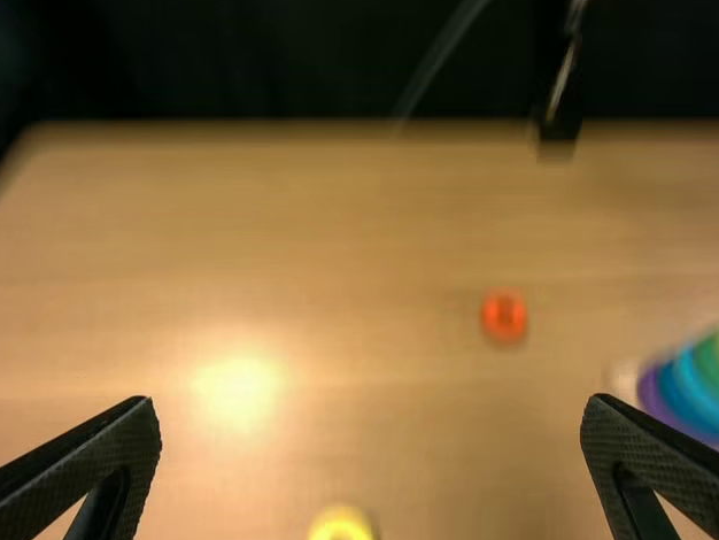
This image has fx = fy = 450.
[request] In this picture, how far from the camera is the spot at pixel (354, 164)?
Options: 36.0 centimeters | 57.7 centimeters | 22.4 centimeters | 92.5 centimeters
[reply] 57.7 centimeters
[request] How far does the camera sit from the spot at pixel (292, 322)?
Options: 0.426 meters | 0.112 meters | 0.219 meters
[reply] 0.426 meters
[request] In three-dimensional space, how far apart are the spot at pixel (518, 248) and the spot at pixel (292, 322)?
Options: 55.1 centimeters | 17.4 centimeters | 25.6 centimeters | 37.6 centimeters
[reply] 25.6 centimeters
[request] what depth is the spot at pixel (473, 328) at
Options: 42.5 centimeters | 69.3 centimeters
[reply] 42.5 centimeters
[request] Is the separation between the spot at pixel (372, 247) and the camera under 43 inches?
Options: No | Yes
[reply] Yes
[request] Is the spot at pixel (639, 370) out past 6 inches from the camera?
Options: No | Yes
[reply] Yes
